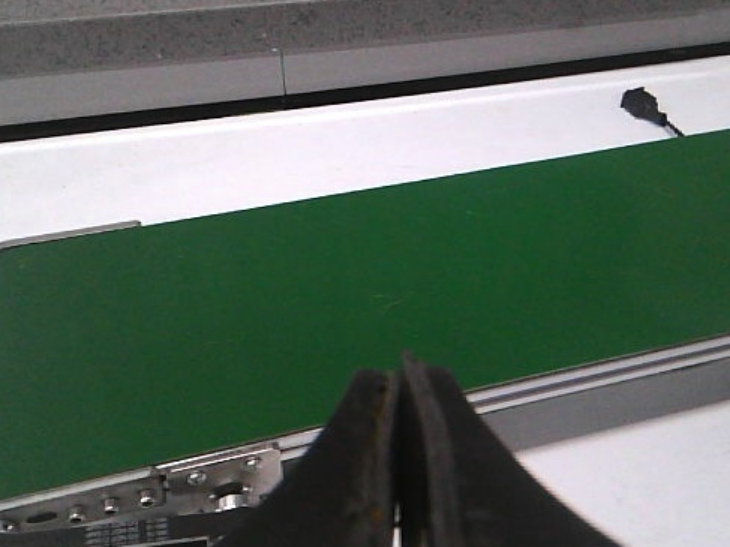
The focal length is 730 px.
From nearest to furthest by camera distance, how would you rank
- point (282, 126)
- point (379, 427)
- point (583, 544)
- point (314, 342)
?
point (583, 544), point (379, 427), point (314, 342), point (282, 126)

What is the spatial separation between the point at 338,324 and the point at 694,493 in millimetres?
206

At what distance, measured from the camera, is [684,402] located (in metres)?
0.41

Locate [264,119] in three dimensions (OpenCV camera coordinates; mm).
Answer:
(-81, -125, 597)

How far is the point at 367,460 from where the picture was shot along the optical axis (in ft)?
0.29

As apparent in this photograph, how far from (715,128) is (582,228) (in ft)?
0.84

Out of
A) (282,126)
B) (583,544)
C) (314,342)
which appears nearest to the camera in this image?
(583,544)

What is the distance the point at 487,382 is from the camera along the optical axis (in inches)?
13.78

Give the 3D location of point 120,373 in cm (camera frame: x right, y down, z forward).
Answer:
(-11.4, 4.7, 35.3)

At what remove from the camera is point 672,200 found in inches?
16.97

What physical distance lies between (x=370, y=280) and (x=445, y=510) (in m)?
0.31

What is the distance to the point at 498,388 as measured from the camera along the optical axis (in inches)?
13.80

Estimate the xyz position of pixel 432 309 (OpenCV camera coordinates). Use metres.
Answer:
(0.035, 0.019, 0.379)

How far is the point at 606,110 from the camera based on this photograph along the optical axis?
0.61 m

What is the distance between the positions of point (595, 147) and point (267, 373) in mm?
351

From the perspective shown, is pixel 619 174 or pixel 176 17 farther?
pixel 176 17

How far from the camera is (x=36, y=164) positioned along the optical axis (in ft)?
1.83

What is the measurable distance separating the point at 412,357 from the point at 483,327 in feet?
0.16

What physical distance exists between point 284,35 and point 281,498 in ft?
1.70

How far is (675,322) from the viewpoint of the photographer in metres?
0.37

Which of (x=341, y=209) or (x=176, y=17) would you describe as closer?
(x=341, y=209)

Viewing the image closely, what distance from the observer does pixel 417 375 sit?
0.378 feet
